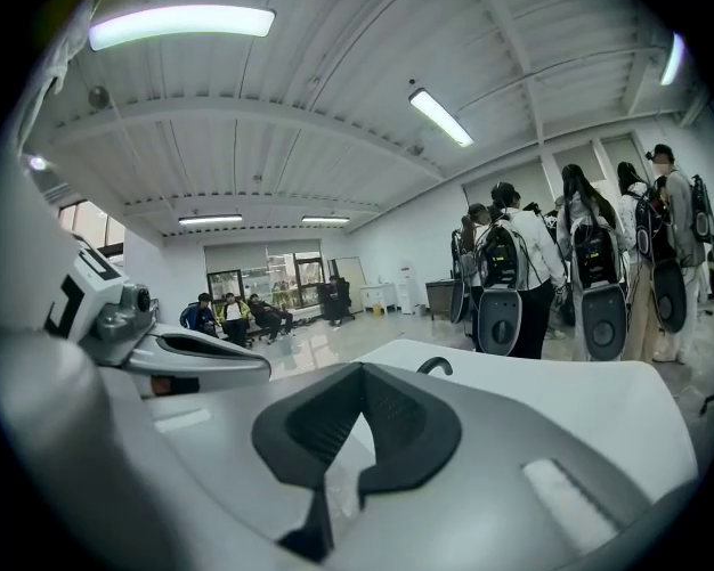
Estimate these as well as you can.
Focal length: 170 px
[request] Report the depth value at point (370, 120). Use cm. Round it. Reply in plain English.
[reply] Looking through the camera, point (370, 120) is about 147 centimetres away.
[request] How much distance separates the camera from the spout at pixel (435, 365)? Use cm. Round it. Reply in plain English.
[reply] From the lens, the spout at pixel (435, 365) is about 34 centimetres away.
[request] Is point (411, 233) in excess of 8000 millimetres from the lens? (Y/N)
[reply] N
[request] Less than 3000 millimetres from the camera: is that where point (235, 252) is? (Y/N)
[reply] N
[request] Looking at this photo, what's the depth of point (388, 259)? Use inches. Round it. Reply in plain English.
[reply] Measured from the camera, point (388, 259) is 170 inches away.
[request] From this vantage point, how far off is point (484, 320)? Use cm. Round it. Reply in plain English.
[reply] Along the camera's viewing axis, point (484, 320) is 99 centimetres out.
